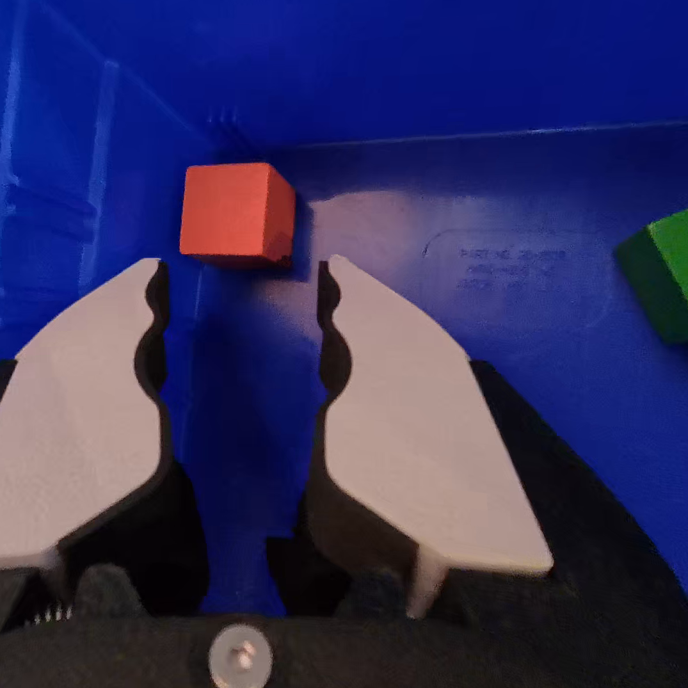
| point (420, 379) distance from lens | 92 millimeters |
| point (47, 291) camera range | 105 millimeters |
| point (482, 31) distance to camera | 109 millimeters |
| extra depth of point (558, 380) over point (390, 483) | 70 millimeters |
